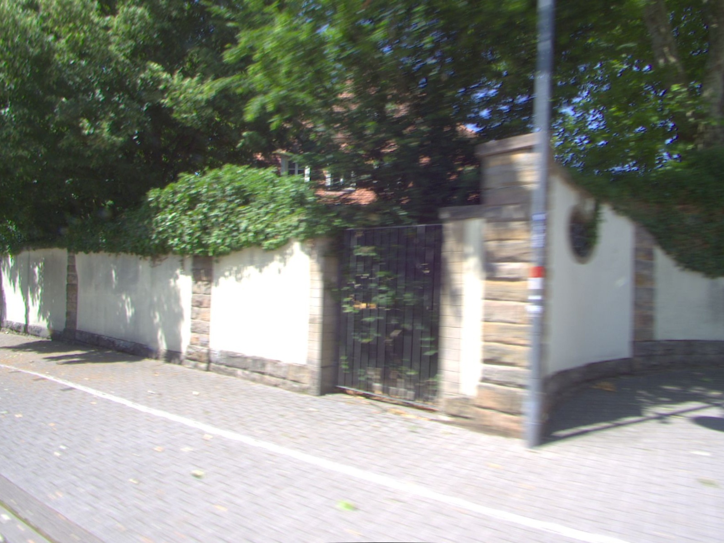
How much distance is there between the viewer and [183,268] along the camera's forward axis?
8.02 metres

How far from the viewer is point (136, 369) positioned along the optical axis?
7.55 metres

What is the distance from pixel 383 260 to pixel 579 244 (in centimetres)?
282

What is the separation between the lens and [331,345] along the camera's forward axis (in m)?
6.08

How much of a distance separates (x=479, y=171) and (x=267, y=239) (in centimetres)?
313

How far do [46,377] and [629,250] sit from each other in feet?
30.2

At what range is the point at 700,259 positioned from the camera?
7406 millimetres

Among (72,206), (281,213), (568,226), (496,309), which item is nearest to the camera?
(496,309)

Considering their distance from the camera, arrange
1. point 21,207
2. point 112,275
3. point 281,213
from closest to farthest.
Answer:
1. point 281,213
2. point 112,275
3. point 21,207

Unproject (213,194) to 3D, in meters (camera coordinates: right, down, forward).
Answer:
(-2.28, -1.15, 6.99)

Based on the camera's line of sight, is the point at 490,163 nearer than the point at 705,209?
Yes

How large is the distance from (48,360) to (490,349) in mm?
8111

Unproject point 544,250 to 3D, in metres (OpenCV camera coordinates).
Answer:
(1.72, -0.19, 4.11)

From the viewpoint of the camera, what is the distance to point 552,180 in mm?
4437

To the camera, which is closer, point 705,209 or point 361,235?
point 361,235

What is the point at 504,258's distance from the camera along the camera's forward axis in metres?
4.35

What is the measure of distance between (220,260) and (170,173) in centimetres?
598

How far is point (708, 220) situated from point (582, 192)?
11.5ft

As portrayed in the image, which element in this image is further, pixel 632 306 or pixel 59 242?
pixel 59 242

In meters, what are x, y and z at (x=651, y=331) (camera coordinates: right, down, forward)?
(4.74, 0.95, 7.06)

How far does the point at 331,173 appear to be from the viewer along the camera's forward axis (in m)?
5.79

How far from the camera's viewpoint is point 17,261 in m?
13.4

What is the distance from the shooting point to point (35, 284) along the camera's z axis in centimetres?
1253
